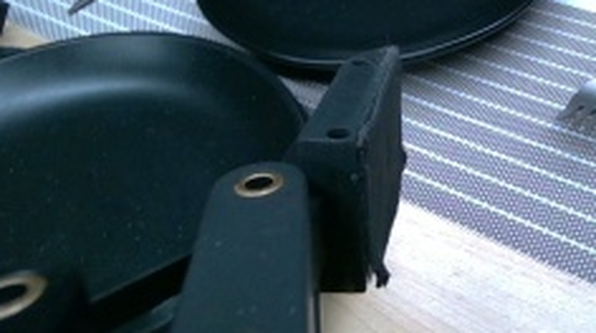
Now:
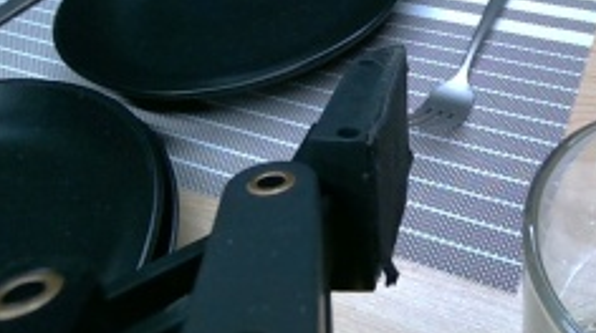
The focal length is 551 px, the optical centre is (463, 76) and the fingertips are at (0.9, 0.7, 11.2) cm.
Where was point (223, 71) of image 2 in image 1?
[358, 44]
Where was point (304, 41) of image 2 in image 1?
[442, 19]
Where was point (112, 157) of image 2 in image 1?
[260, 124]
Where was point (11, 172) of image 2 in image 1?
[159, 127]
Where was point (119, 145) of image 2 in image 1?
[268, 111]
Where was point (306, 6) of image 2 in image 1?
out of view
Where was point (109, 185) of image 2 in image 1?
[257, 153]
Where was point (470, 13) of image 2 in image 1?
out of view
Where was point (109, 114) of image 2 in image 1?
[257, 78]
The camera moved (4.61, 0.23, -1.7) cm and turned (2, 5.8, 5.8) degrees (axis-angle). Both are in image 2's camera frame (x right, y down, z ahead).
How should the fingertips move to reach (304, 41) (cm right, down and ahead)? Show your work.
Match in image 1: (442, 19)
Lens distortion: small
Corrected for the turn = (442, 19) rotated by (-2, -5.8, -5.8) degrees = (381, 43)
Parallax in x = 381 - 304 = 77 px
Pixels from centre = 381 - 463 = -82 px
Depth = (focal length * move right - pixels from centre * move ahead) / parallax = (551 * 4.61 - (-82) * (-1.7)) / 77 = (2540.11 - 139.4) / 77 = 2400.71 / 77 = 31.2 cm
Right of the camera = (x - centre x) * depth / focal length = (304 - 463) * 31.2 / 551 = -9.0 cm
Down from the camera = (y - centre y) * depth / focal length = (41 - 76) * 31.2 / 551 = -2.0 cm
Offset = (right, down, depth) - fingertips = (-9.0, -2.0, 31.2) - (0.9, 0.7, 11.2) = (-9.9, -2.7, 20.0) cm
Would the fingertips close on that exact spot? no
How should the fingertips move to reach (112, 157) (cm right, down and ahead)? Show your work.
Match in image 1: (260, 124)
Lens distortion: small
Corrected for the turn = (260, 124) rotated by (-2, -5.8, -5.8) degrees = (200, 170)
Parallax in x = 200 - 112 = 88 px
Pixels from centre = 200 - 463 = -263 px
Depth = (focal length * move right - pixels from centre * move ahead) / parallax = (551 * 4.61 - (-263) * (-1.7)) / 88 = (2540.11 - 447.1) / 88 = 2093.01 / 88 = 23.8 cm
Right of the camera ~ -15.3 cm
Down from the camera ~ 3.6 cm
Offset = (right, down, depth) - fingertips = (-15.3, 3.6, 23.8) - (0.9, 0.7, 11.2) = (-16.2, 2.9, 12.6) cm
Would the fingertips close on that exact spot? no
